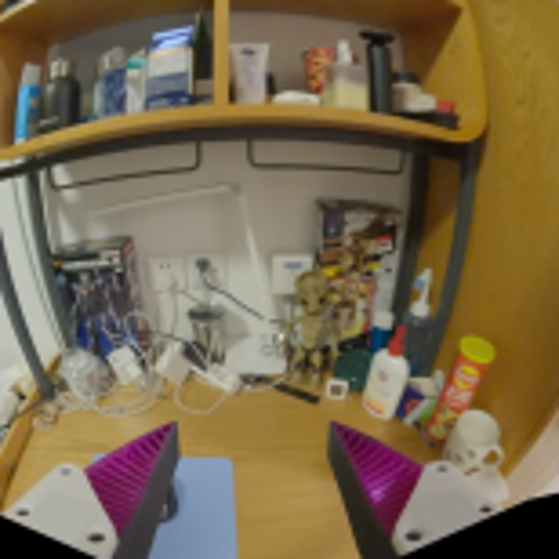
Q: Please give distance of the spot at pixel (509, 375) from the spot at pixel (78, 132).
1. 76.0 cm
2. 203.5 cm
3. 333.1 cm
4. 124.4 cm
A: 1.
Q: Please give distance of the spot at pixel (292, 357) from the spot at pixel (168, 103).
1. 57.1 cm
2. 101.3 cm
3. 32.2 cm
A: 1.
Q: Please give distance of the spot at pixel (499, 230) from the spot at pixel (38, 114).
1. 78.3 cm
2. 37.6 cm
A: 1.
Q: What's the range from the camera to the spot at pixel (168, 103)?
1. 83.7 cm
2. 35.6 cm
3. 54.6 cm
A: 2.
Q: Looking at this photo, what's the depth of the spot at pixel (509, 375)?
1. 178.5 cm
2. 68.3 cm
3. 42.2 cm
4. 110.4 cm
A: 3.
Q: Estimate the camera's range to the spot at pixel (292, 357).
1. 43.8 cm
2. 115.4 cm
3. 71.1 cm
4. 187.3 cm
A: 3.
